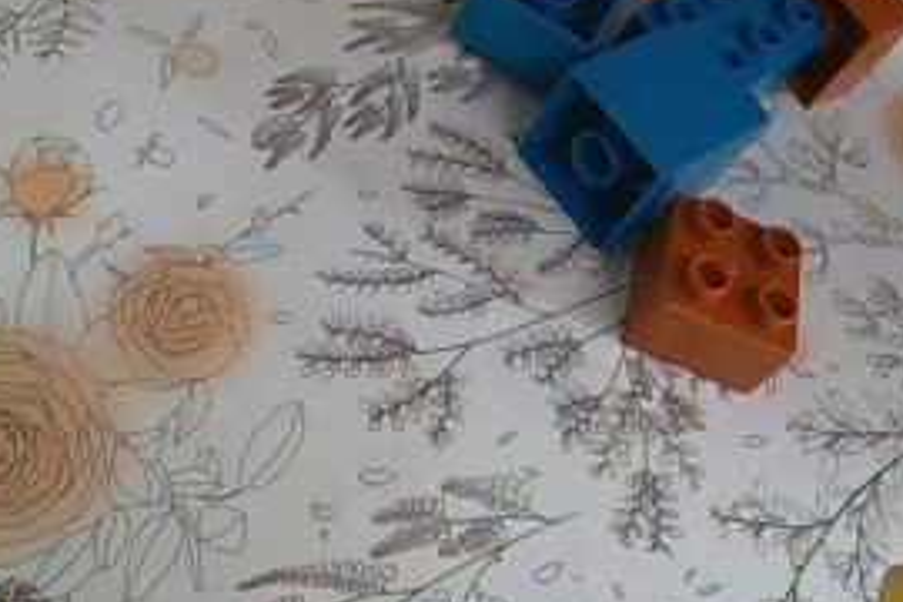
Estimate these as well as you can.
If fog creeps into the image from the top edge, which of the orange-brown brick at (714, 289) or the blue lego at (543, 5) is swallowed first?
the blue lego
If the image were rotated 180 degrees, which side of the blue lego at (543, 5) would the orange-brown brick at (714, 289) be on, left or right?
left
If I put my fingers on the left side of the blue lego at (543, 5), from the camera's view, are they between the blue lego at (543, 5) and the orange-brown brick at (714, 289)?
no
